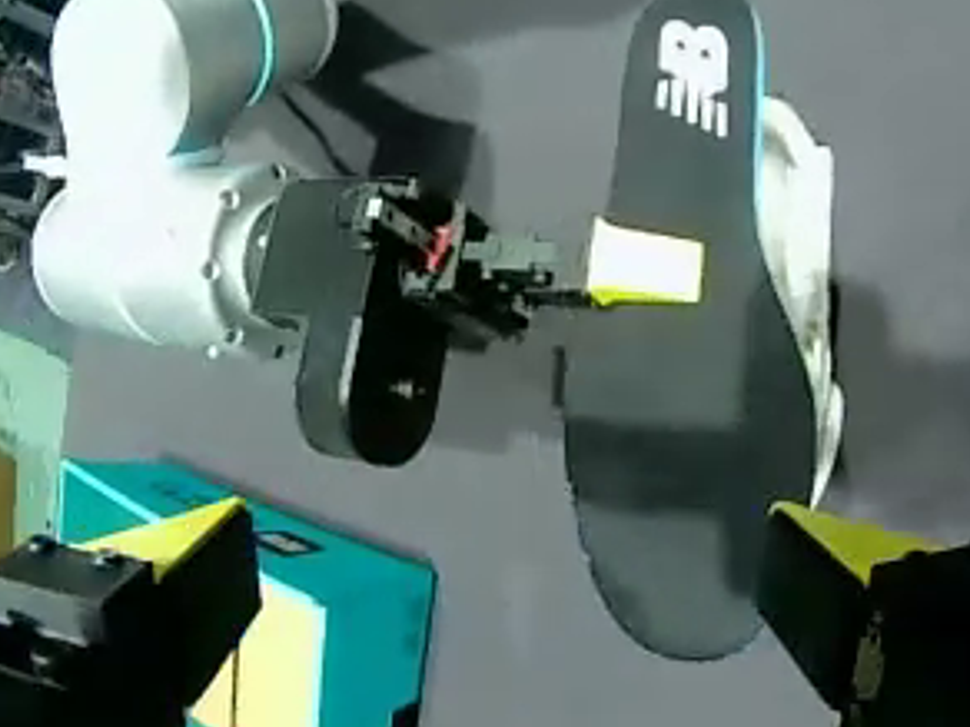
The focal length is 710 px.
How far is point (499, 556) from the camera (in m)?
0.51
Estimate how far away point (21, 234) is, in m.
2.16
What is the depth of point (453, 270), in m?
0.26
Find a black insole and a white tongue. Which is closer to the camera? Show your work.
Black insole: at (685, 396), depth ≈ 23.2 cm
White tongue: at (788, 164), depth ≈ 40.4 cm
Depths: 23.2 < 40.4
Closer: black insole
